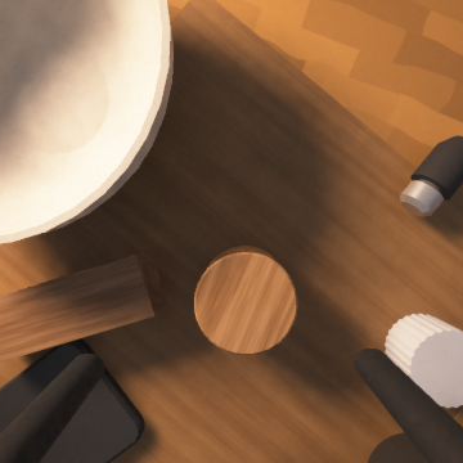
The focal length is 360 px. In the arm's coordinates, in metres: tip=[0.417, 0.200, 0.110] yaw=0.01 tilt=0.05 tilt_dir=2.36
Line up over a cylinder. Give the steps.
Cylinder: pixel (246, 301)
Spot straight below the gripper: (231, 337)
Offset right in the picture ≈ 0.007 m
Offset up in the picture ≈ 0.016 m
Picture right, in the arm's axes = (cos(yaw), sin(yaw)) = (cos(0.01), sin(0.01)) = (1.000, 0.010)
Picture up, in the arm's axes = (-sin(yaw), cos(yaw)) = (-0.010, 1.000)
Move = offset right × picture right + offset up × picture up = 0.007 × (1.000, 0.010) + 0.016 × (-0.010, 1.000) = (0.007, 0.016) m
Goal = tip + move = (0.417, 0.200) + (0.007, 0.016) = (0.424, 0.216) m
Length of the move = √(0.007² + 0.016²) = 0.017 m
Lined up already (within 0.02 m)? 0.017 < 0.02, so yes
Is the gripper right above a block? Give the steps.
Block: pixel (63, 309)
Spot straight below the gripper: (231, 337)
Offset right in the picture ≈ -0.080 m
Offset up in the picture ≈ 0.011 m
Picture right, in the arm's axes = (cos(yaw), sin(yaw)) = (cos(0.01), sin(0.01)) = (1.000, 0.010)
Picture up, in the arm's axes = (-sin(yaw), cos(yaw)) = (-0.010, 1.000)
Move = offset right × picture right + offset up × picture up = -0.080 × (1.000, 0.010) + 0.011 × (-0.010, 1.000) = (-0.080, 0.010) m
Goal = tip + move = (0.417, 0.200) + (-0.080, 0.010) = (0.337, 0.210) m
Length of the move = √((-0.080)² + 0.010²) = 0.081 m
Lined up (within 0.02 m)? 0.081 ≥ 0.02, so no
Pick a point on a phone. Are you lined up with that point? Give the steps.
Phone: pixel (79, 443)
Spot straight below the gripper: (231, 337)
Offset right in the picture ≈ -0.085 m
Offset up in the picture ≈ -0.067 m
Picture right, in the arm's axes = (cos(yaw), sin(yaw)) = (cos(0.01), sin(0.01)) = (1.000, 0.010)
Picture up, in the arm's axes = (-sin(yaw), cos(yaw)) = (-0.010, 1.000)
Move = offset right × picture right + offset up × picture up = -0.085 × (1.000, 0.010) + (-0.067) × (-0.010, 1.000) = (-0.084, -0.068) m
Goal = tip + move = (0.417, 0.200) + (-0.084, -0.068) = (0.333, 0.132) m
Length of the move = √((-0.084)² + (-0.068)²) = 0.108 m
Lined up (within 0.02 m)? 0.108 ≥ 0.02, so no
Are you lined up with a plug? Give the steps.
Plug: pixel (440, 175)
Spot straight below the gripper: (231, 337)
Offset right in the picture ≈ 0.100 m
Offset up in the picture ≈ 0.071 m
Picture right, in the arm's axes = (cos(yaw), sin(yaw)) = (cos(0.01), sin(0.01)) = (1.000, 0.010)
Picture up, in the arm's axes = (-sin(yaw), cos(yaw)) = (-0.010, 1.000)
Move = offset right × picture right + offset up × picture up = 0.100 × (1.000, 0.010) + 0.071 × (-0.010, 1.000) = (0.099, 0.072) m
Goal = tip + move = (0.417, 0.200) + (0.099, 0.072) = (0.516, 0.272) m
Length of the move = √(0.099² + 0.072²) = 0.122 m
Lined up (within 0.02 m)? 0.122 ≥ 0.02, so no
